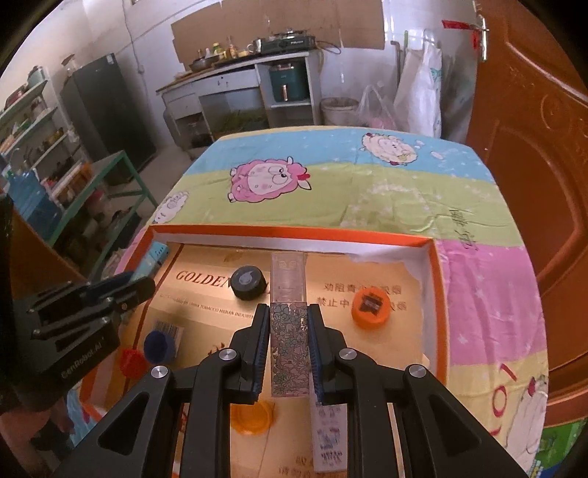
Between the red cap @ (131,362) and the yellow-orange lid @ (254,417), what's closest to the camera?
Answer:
The yellow-orange lid.
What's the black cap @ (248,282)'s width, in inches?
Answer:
1.2 inches.
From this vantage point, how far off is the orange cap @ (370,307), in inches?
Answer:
6.1 inches.
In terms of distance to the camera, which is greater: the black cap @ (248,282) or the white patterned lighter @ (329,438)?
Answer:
The black cap.
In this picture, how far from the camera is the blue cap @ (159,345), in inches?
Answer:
6.3 inches.
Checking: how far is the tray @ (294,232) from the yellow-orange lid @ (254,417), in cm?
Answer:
15.1 centimeters.
